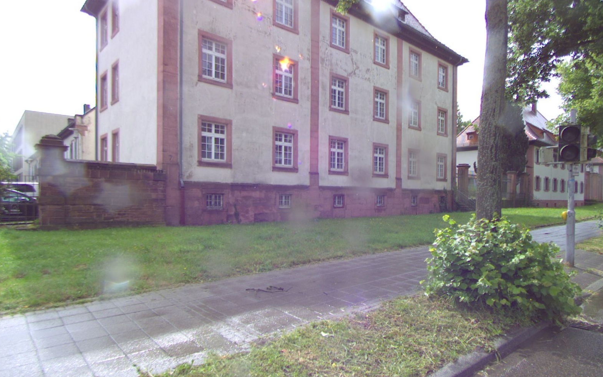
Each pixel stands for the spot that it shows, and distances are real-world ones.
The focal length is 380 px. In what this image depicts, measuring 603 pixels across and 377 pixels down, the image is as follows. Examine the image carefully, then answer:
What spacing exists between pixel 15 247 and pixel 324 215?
14194mm

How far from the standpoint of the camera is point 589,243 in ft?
35.5

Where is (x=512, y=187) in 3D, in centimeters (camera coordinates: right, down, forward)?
(2108, -7, 3765)

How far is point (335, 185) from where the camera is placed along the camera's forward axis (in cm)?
2071

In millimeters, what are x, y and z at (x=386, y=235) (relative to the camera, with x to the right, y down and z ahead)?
(2476, 1335, 11025)

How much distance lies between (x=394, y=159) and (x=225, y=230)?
15.3m

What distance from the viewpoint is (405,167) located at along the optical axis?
2506 cm

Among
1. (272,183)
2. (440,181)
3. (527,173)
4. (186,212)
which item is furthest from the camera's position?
(527,173)

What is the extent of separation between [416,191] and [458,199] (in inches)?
229

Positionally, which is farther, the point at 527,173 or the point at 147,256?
the point at 527,173

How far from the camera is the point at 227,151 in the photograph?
54.0 ft

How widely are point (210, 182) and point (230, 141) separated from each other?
198 cm

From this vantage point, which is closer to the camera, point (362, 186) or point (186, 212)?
point (186, 212)

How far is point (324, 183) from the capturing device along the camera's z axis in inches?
795

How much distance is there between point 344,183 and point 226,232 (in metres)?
11.4

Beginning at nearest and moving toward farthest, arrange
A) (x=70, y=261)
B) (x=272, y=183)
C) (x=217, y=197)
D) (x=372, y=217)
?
(x=70, y=261) < (x=217, y=197) < (x=272, y=183) < (x=372, y=217)

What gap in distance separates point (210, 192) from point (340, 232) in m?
6.68

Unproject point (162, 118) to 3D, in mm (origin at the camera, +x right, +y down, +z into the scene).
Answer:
(-5284, -2552, 14595)

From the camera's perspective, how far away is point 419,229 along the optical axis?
1315cm

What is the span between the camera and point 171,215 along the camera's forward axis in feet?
48.3

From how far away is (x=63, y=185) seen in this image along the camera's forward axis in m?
12.3

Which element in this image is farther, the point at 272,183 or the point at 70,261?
the point at 272,183

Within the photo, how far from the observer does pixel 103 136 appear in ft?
69.6
